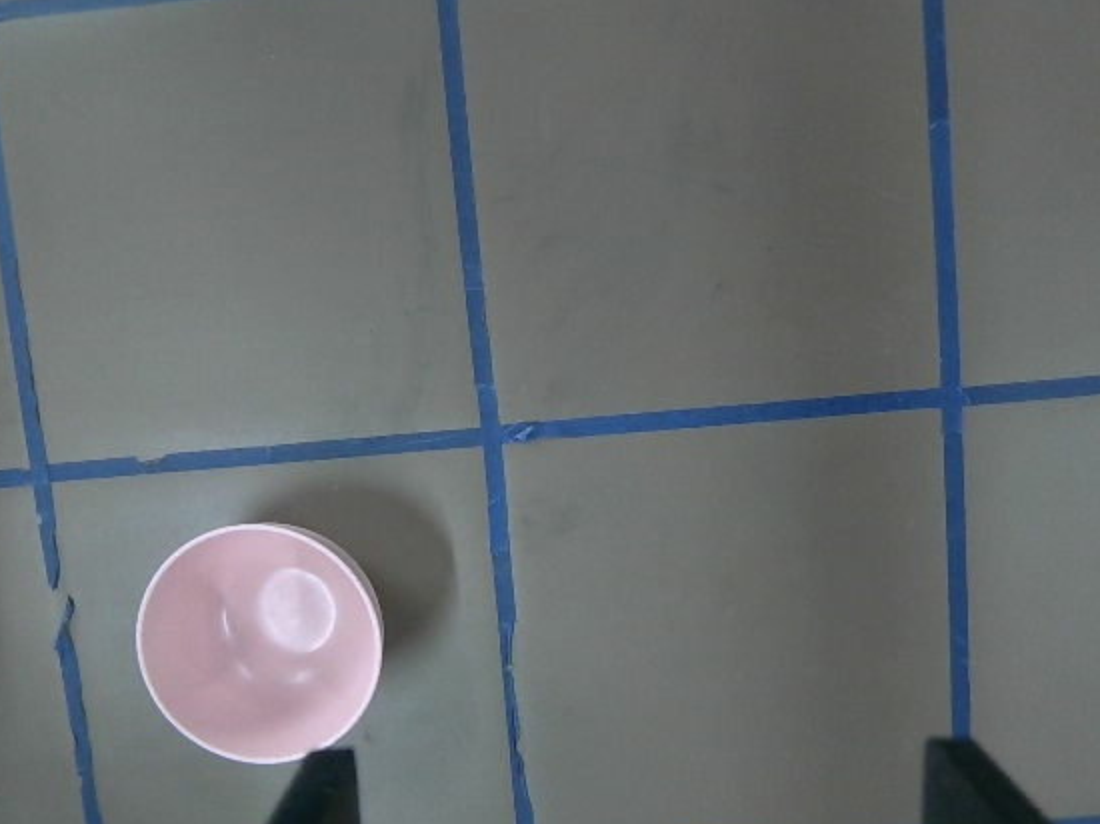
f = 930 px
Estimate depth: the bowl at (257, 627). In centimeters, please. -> roughly 50.1 centimeters
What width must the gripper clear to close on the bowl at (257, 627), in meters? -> roughly 0.117 meters
